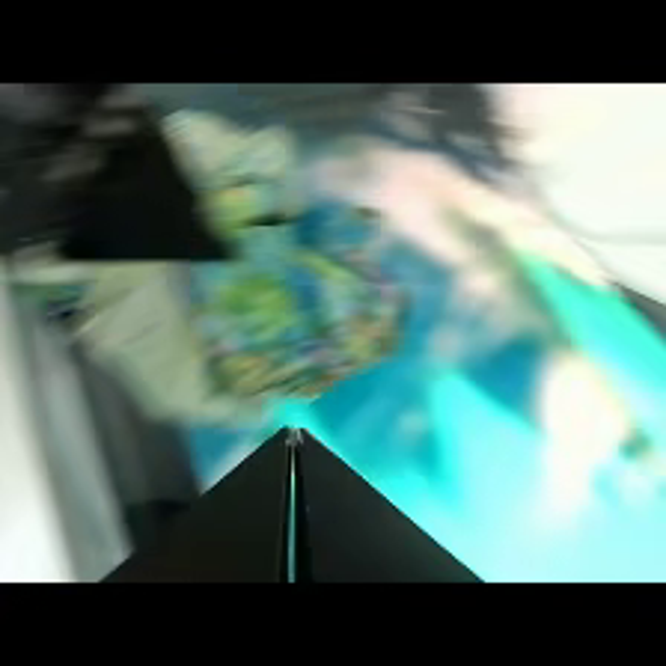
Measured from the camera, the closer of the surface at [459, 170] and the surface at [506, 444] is the surface at [506, 444].
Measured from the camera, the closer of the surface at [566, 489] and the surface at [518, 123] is the surface at [566, 489].
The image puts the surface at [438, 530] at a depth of 39.5 cm.
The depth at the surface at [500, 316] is 43.2 cm.
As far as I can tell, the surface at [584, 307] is 41.3 cm from the camera.
